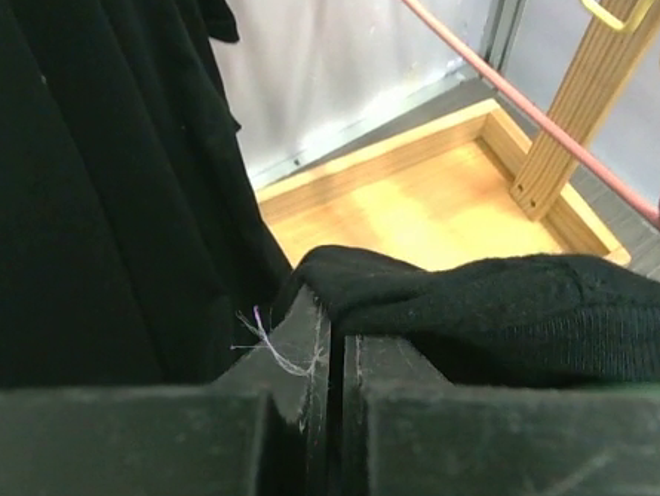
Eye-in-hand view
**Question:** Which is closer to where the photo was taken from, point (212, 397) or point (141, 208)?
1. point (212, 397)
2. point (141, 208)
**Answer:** 1. point (212, 397)

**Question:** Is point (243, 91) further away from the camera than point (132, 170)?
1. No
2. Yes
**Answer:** 2. Yes

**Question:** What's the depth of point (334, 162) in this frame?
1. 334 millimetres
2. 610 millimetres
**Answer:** 2. 610 millimetres

